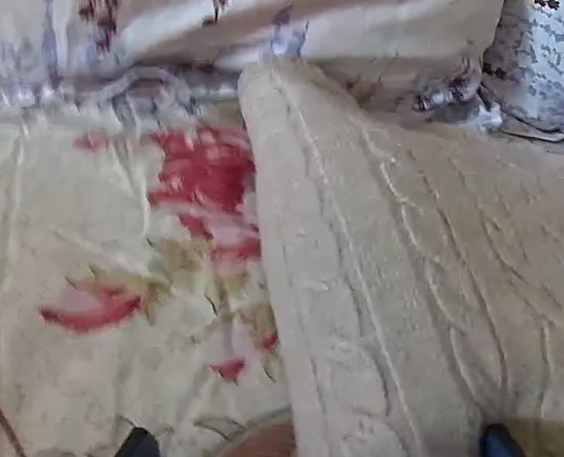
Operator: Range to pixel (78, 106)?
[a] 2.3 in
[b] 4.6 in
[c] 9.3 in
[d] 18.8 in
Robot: [c] 9.3 in
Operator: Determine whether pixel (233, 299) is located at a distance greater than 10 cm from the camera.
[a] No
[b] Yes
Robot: [b] Yes
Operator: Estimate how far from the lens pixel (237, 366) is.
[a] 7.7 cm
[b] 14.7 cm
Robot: [b] 14.7 cm
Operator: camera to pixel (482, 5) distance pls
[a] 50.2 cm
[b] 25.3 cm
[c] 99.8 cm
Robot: [b] 25.3 cm
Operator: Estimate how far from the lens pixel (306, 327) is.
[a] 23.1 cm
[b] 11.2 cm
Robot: [b] 11.2 cm
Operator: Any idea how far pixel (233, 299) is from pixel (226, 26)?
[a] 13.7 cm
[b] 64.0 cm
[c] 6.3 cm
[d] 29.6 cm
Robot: [a] 13.7 cm
